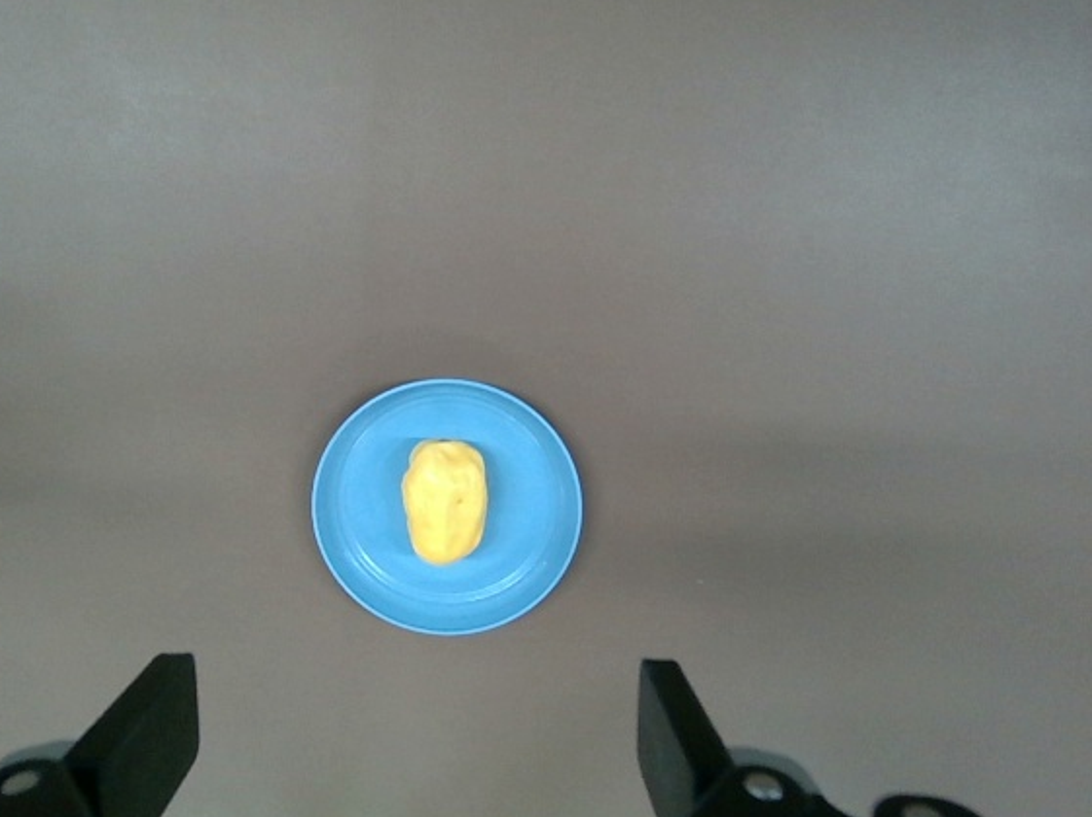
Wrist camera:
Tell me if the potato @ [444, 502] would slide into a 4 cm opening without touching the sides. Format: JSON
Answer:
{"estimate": false}
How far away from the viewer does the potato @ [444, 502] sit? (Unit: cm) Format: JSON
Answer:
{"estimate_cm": 51.7}
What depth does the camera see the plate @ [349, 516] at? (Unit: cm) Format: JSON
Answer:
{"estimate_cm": 57.0}
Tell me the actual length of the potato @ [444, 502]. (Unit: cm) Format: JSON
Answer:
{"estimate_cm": 8.8}
